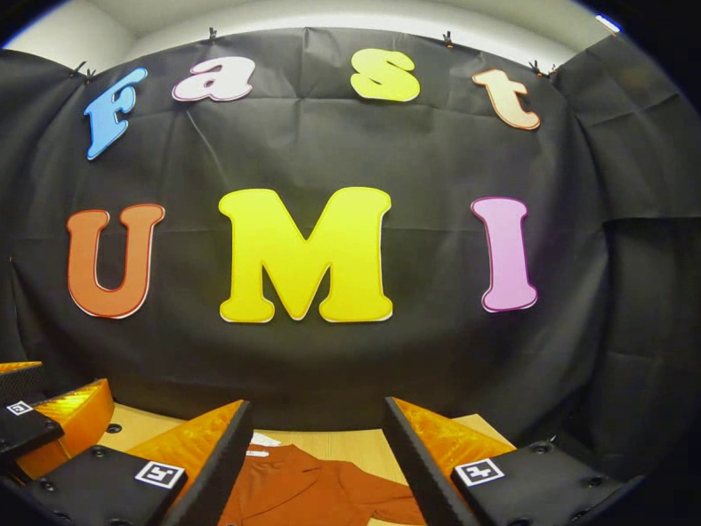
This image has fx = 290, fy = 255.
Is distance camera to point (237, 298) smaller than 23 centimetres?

no

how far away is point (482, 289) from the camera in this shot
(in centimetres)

Approximately 58.5 centimetres.

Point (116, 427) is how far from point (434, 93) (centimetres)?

126.4 centimetres

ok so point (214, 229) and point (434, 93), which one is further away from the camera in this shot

My answer is point (434, 93).

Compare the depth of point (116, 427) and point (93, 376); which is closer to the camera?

It looks like point (116, 427) is nearer.

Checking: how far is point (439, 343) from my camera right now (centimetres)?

The depth is 57.8 centimetres.

